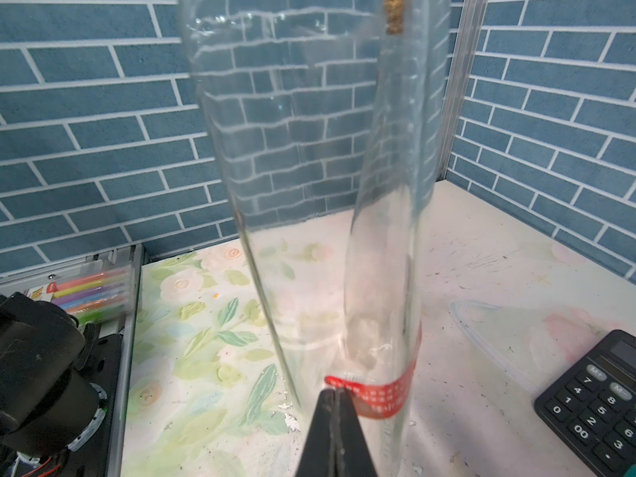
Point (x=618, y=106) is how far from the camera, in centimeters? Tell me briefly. Looking through the camera, point (x=618, y=106) is about 41.3 centimeters away.
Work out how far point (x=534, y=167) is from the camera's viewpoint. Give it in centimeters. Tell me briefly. Point (x=534, y=167) appears at a camera distance of 54.4 centimeters.
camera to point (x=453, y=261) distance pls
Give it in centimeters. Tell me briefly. From where the picture was taken, point (x=453, y=261) is about 46.8 centimeters away.
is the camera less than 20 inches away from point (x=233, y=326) Yes
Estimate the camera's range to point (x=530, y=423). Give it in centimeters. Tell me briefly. From the lens, point (x=530, y=423) is about 26.8 centimeters away.
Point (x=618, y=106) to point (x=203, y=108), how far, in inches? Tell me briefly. Straight-line distance, point (x=618, y=106) to point (x=203, y=108): 24.6 inches.
